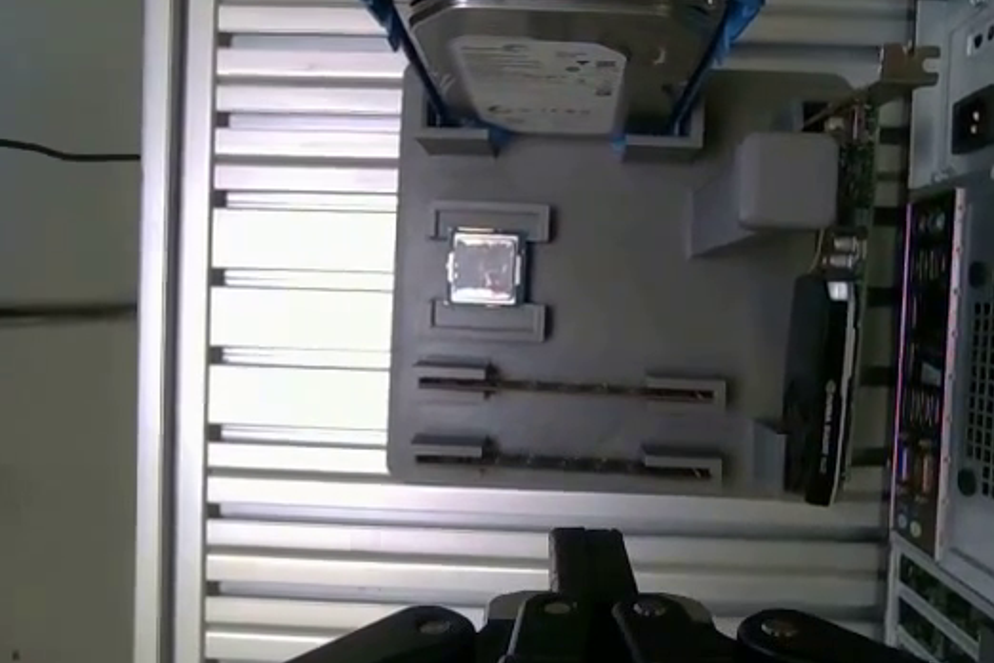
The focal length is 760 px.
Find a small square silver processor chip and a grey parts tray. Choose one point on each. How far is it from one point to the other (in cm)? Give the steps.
Small square silver processor chip: pixel (484, 256), depth ≈ 35.3 cm
Grey parts tray: pixel (629, 378), depth ≈ 36.4 cm
Offset across the image ≈ 9.0 cm
Depth offset = 36.4 - 35.3 = 1.1 cm
Straight-line distance = sqrt(offset across the image^2 + depth offset^2) = sqrt(9.0^2 + 1.1^2) = 9.1 cm
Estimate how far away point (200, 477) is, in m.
0.379
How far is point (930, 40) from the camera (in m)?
0.353
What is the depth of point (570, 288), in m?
0.364
